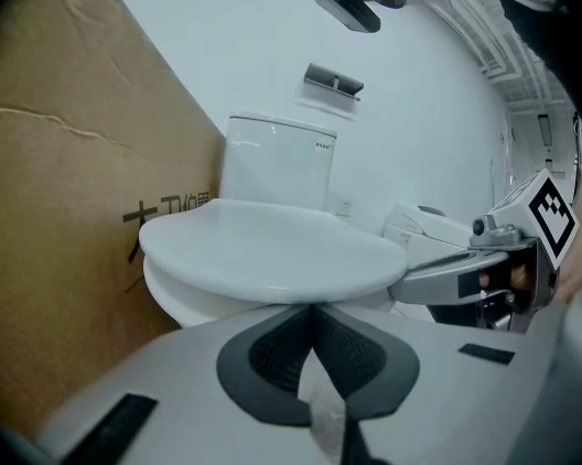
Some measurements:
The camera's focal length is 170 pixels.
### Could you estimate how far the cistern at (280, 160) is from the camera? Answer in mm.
482 millimetres.

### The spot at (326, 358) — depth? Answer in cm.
8.7 centimetres.

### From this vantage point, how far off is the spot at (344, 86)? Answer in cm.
61.3 centimetres.

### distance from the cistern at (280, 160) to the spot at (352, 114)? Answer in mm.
557 millimetres.

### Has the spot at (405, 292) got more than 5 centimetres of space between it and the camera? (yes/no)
Yes.

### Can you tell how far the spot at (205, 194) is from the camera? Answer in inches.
17.6 inches.

